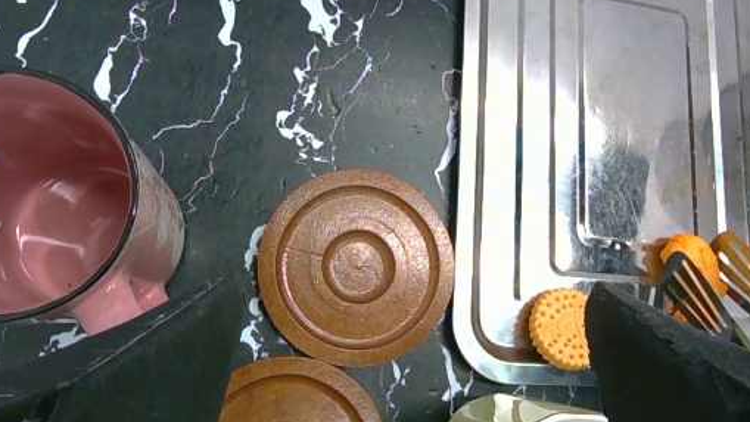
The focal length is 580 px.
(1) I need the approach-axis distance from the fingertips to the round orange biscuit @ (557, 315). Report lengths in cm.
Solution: around 9 centimetres
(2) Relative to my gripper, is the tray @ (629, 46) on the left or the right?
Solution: right
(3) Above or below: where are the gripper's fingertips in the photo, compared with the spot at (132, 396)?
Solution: above
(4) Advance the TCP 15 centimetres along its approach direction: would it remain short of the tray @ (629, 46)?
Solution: yep
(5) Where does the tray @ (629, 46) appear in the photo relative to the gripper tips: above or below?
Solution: above
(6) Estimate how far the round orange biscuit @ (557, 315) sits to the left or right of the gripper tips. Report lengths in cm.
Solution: 8 centimetres right
